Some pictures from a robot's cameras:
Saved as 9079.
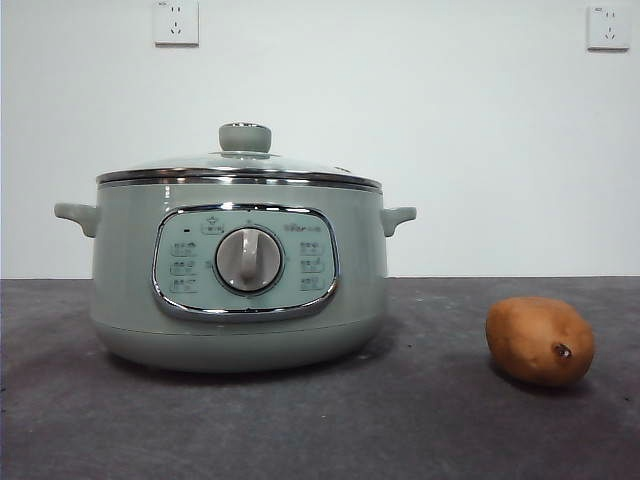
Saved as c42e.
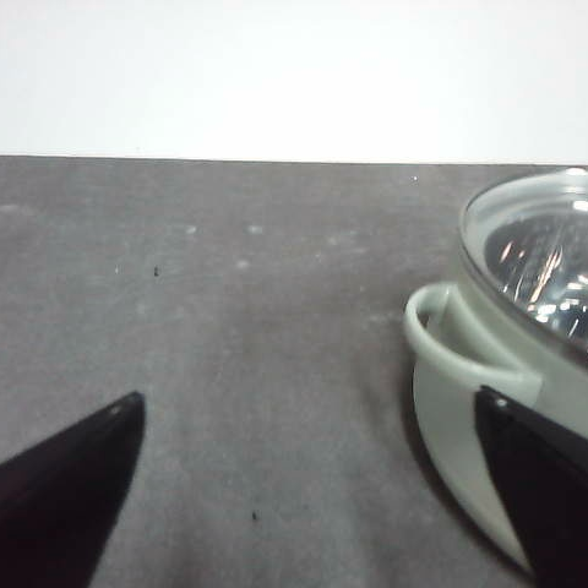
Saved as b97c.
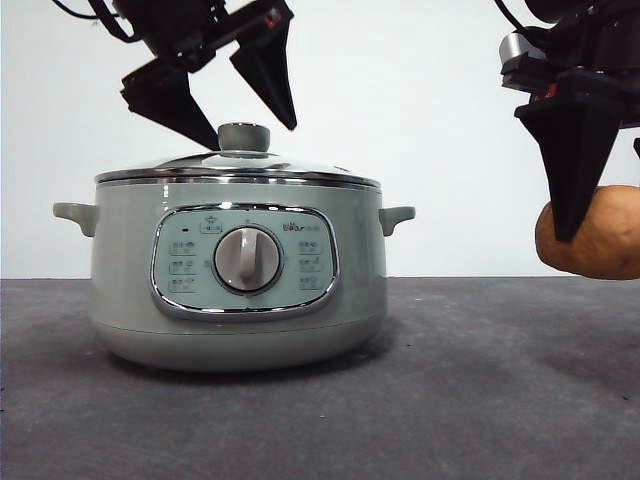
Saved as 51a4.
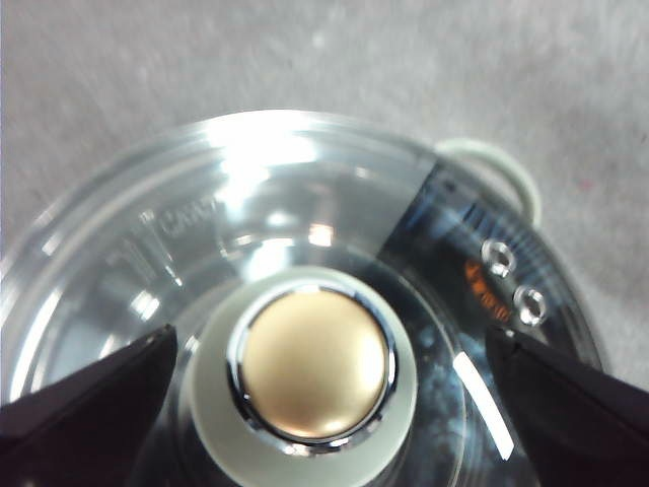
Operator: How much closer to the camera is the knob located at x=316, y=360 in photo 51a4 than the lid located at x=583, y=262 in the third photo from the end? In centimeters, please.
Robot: 24.9 cm
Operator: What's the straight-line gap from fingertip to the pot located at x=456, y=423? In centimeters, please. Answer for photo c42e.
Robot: 16.7 cm
